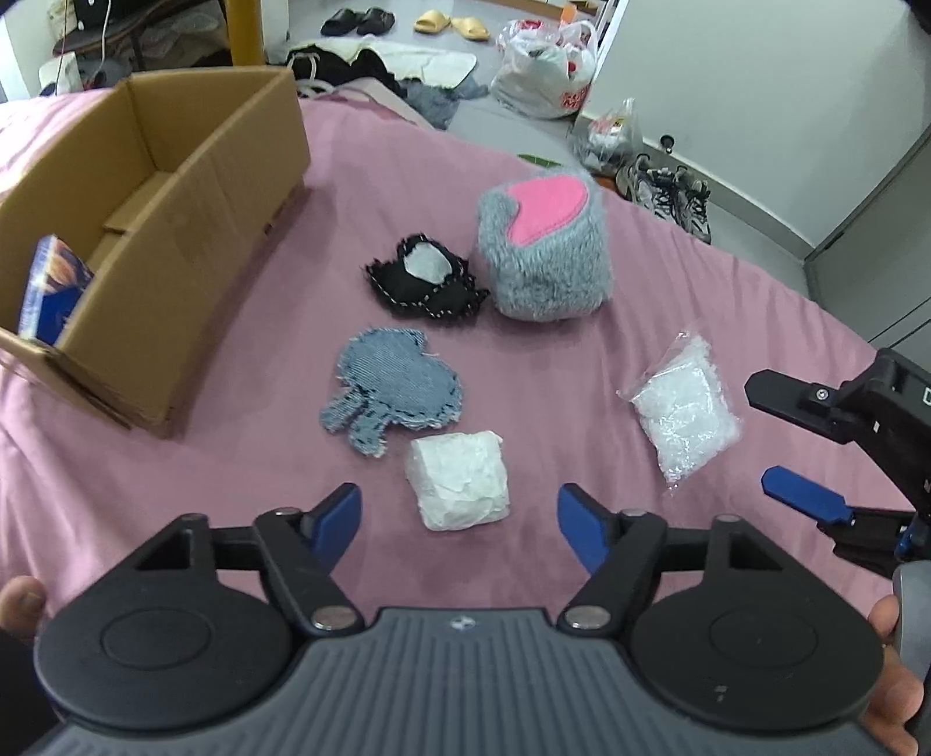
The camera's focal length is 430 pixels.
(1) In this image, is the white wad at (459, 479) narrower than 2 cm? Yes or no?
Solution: No.
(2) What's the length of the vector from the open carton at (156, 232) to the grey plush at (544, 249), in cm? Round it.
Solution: Around 17 cm, point to point.
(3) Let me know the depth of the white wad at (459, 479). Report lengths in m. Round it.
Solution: Maybe 0.18 m.
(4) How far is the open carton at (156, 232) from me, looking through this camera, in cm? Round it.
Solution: It's about 13 cm away.
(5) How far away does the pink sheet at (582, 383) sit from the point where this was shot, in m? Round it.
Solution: Roughly 0.23 m from the viewpoint.
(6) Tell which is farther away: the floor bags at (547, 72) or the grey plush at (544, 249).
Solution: The floor bags, by depth.
